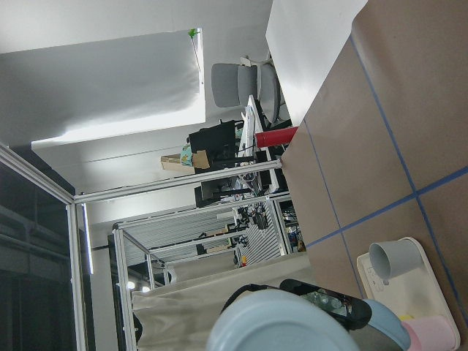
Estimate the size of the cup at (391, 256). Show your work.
Physical size ≈ 9.5 cm
Opposite edges: (371, 264), (417, 248)
Size in pixels = √((417 - 371)² + (264 - 248)²) = 49 px
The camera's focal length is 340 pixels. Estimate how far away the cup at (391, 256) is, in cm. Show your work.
Distance = focal length × physical size / size in pixels = 340 × 9.5 / 49 = 65.9 cm
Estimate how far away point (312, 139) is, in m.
1.14
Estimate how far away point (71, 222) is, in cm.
136.1
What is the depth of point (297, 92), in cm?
146.0
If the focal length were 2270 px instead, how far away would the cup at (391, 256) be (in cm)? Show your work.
Distance = focal length × physical size / size in pixels = 2270 × 9.5 / 49 = 440.1 cm
